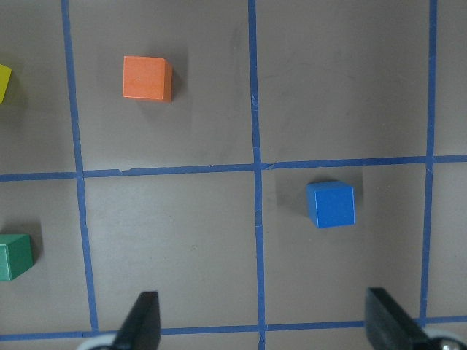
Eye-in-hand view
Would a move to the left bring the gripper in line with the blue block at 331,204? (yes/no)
No
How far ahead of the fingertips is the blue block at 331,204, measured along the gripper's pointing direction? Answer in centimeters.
26.1 cm
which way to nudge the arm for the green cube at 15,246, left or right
Left
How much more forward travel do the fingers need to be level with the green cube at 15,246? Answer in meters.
0.285 m
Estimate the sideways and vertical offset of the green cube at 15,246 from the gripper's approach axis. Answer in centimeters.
30.6 cm to the left, 6.3 cm down
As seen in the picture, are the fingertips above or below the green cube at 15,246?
Below
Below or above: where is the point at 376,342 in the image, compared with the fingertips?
Below
